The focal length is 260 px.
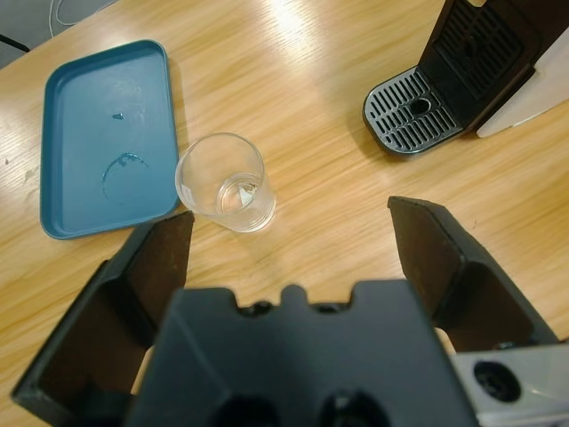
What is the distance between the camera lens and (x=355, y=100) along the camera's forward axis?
0.298m

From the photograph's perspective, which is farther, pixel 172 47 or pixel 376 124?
pixel 172 47

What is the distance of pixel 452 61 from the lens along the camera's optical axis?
227mm

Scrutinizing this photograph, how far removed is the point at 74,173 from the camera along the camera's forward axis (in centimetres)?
31.5

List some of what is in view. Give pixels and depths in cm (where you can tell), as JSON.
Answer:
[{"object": "clear glass cup", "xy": [221, 181]}, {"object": "blue tray", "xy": [102, 133], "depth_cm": 32.1}]

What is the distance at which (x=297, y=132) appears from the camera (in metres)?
0.298

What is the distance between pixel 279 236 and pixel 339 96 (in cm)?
17.3

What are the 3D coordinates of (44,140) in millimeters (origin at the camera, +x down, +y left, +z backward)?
(-110, 300, -316)

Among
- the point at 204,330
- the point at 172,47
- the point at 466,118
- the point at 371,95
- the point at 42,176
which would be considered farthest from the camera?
the point at 172,47

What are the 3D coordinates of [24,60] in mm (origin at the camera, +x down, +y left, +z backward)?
(-246, 383, -360)

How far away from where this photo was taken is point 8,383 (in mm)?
274

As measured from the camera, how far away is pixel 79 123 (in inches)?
12.91

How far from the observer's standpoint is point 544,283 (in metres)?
0.243

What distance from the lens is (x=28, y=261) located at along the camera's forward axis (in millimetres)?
300

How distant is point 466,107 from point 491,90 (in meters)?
0.032

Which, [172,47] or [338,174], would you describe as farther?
[172,47]

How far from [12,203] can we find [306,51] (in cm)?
40.6

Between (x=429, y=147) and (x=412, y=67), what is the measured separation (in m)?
0.113
